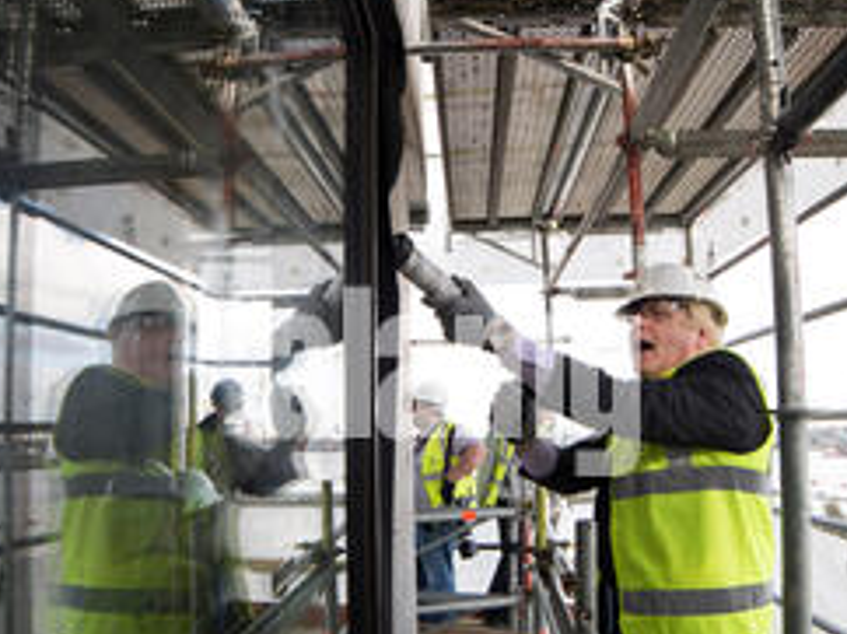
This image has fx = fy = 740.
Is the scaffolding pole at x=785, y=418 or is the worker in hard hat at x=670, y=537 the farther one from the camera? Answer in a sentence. Seen from the camera, of the scaffolding pole at x=785, y=418 and the worker in hard hat at x=670, y=537 the further one is the worker in hard hat.
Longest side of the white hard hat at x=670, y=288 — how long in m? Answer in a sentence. From one end to the other, the white hard hat at x=670, y=288 is roughly 0.25 metres.
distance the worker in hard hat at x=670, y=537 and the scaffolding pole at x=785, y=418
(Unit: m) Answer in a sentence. The distance of the worker in hard hat at x=670, y=537 from the scaffolding pole at x=785, y=418 is about 0.52 metres.
